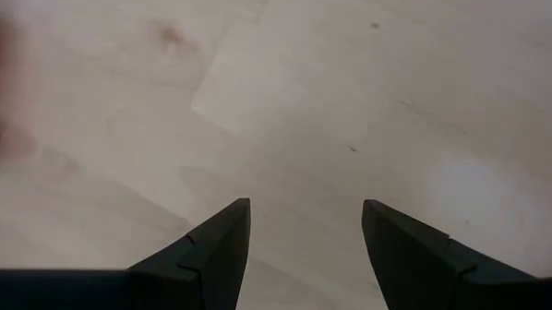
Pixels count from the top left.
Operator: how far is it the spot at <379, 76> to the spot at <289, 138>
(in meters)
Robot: approx 0.047 m
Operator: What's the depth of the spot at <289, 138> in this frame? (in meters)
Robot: Depth: 0.133 m.
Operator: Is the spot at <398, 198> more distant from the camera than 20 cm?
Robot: No
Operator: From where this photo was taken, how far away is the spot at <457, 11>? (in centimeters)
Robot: 12.2 cm, roughly.
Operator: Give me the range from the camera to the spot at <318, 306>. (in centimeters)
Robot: 13.7 cm.
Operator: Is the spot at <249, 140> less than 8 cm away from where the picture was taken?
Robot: No
